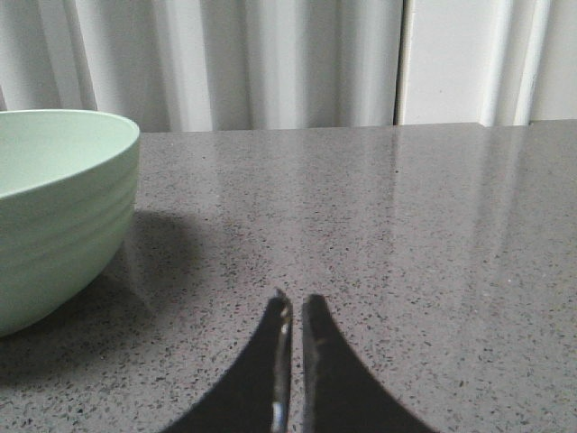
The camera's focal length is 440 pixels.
In terms of distance to the camera, which is greater: the spot at pixel x=69, y=75 or the green bowl @ x=54, y=207?
spot at pixel x=69, y=75

How do the spot at pixel x=373, y=73 and the spot at pixel x=487, y=198 compare, which is closer to the camera?
spot at pixel x=487, y=198

Distance of the spot at pixel x=81, y=407 from the lens, in m? Just the number.
0.199

Depth to the spot at pixel x=125, y=338, please. [m] Just the number.
0.240

What distance separates the spot at pixel x=487, y=198 from the spot at pixel x=343, y=77, in m? Just the number.
0.327

Along the viewing direction, how far away is the spot at pixel x=161, y=325, in m? Just the number.
0.250

how far between the spot at pixel x=69, y=75 and the green bowl @ x=54, y=207
[m] Just the number.
0.543

